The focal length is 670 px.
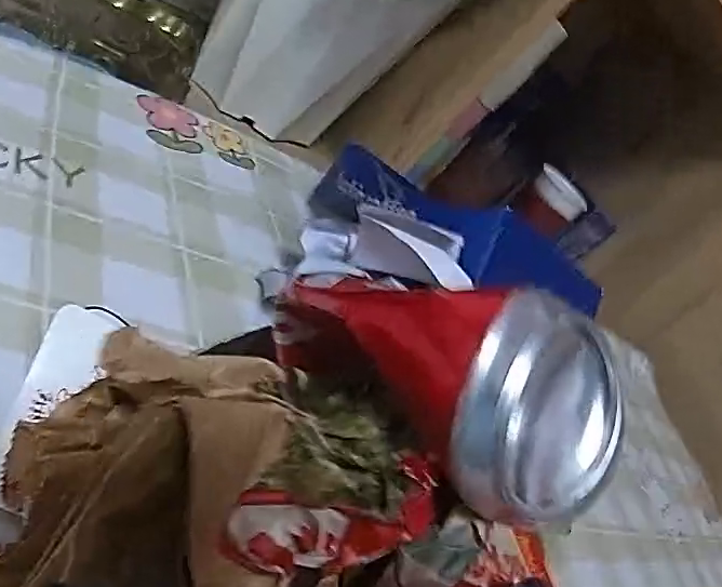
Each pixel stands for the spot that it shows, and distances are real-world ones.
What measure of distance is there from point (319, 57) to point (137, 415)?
41.8 centimetres

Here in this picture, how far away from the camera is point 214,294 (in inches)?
11.38

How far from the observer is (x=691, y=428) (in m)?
0.802

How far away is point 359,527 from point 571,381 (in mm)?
57

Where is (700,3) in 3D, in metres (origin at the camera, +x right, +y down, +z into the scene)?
(0.339, -0.299, 0.556)

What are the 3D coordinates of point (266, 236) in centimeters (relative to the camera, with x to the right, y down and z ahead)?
(-5.0, -3.1, 35.6)

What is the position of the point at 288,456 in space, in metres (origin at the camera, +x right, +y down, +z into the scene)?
(-0.015, 0.034, 0.135)

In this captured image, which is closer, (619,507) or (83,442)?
(83,442)

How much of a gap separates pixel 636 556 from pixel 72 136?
44.0cm

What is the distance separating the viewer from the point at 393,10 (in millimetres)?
461

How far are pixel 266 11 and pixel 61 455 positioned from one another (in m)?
0.425

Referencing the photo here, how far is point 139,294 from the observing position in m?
0.255

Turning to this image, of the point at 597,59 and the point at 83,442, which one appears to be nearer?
the point at 83,442

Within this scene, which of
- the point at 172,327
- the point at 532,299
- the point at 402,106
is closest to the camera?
the point at 532,299

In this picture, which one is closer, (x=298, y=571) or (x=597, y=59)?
(x=298, y=571)

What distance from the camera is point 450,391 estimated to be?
0.136 m

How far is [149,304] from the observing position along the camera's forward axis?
255 millimetres

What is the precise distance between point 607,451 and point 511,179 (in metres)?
0.581

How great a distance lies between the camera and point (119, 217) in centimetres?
28.2

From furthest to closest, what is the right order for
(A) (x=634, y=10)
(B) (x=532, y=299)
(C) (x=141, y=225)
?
(A) (x=634, y=10) > (C) (x=141, y=225) > (B) (x=532, y=299)

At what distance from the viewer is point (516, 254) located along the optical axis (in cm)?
31.2

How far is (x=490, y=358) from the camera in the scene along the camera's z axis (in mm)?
135

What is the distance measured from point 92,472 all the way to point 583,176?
0.902 m
